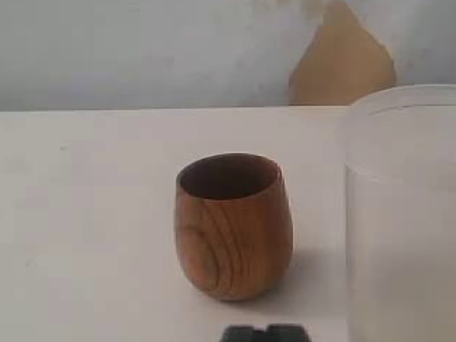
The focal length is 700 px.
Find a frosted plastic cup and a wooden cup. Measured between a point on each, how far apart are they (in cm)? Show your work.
Frosted plastic cup: at (443, 183), depth ~ 30.1 cm
Wooden cup: at (233, 222), depth ~ 40.3 cm
Difference across the image ~ 9.5 cm
Depth difference = 40.3 - 30.1 = 10.2 cm
Total distance = sqrt(difference across the image**2 + depth difference**2) = sqrt(9.5**2 + 10.2**2) = 13.9 cm
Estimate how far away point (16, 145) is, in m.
0.666
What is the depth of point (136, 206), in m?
0.554
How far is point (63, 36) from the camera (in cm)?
72.0
